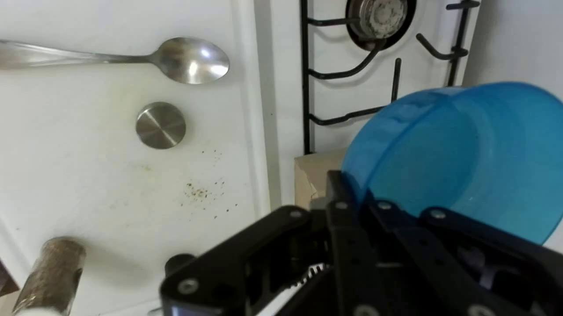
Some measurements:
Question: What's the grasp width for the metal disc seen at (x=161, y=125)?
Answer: About 44 millimetres.

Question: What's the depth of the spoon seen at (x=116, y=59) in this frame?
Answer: About 274 millimetres.

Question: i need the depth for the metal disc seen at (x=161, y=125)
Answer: About 302 millimetres.

